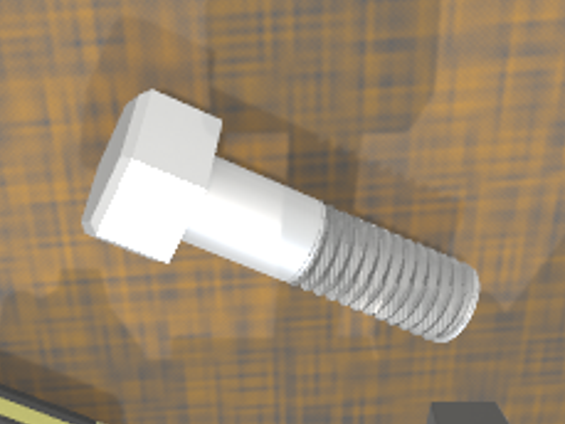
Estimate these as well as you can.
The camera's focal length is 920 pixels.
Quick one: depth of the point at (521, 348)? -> It's 9.7 in away.
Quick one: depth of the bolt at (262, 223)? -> It's 7.6 in away.
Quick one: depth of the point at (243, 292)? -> It's 9.0 in away.
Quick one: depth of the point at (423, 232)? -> It's 8.9 in away.
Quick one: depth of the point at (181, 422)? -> It's 9.7 in away.
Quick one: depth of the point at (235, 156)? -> It's 8.4 in away.
